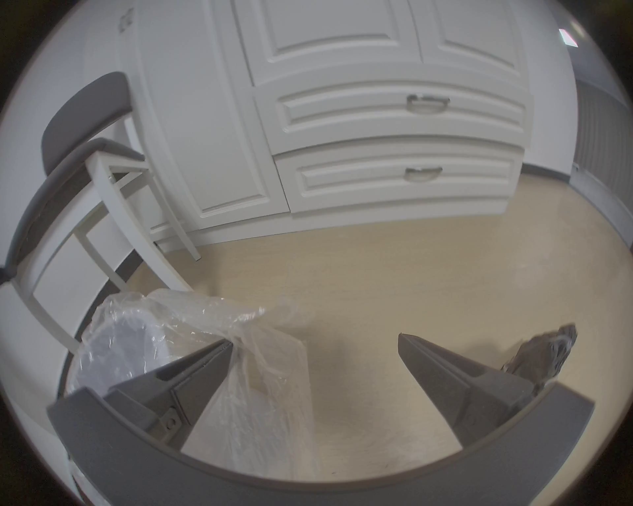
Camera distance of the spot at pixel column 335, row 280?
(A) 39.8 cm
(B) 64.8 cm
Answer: A
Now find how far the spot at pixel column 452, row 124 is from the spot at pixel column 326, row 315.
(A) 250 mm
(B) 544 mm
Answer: B
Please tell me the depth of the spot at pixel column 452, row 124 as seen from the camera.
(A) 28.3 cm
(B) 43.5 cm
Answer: A
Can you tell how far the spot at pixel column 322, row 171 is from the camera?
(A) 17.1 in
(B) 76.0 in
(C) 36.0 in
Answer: A
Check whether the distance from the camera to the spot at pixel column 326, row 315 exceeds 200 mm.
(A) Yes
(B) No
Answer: A
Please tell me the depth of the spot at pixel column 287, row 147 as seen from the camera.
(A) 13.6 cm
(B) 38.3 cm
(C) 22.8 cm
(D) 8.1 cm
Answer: B
